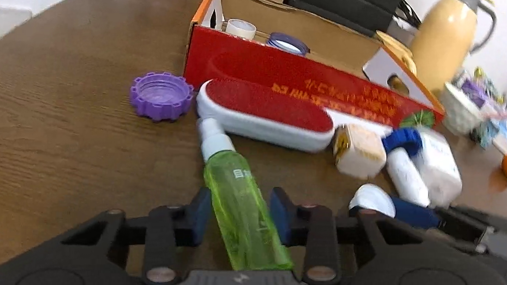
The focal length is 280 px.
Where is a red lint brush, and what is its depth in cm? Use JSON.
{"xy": [266, 112], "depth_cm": 23.8}
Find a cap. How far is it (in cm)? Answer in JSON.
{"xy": [373, 200], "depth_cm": 19.1}
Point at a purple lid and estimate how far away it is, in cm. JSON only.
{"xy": [161, 96], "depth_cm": 22.7}
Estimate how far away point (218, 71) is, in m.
0.260
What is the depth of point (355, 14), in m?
0.558
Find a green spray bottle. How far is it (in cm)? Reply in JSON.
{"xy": [240, 202], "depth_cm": 13.9}
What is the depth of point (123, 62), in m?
0.281
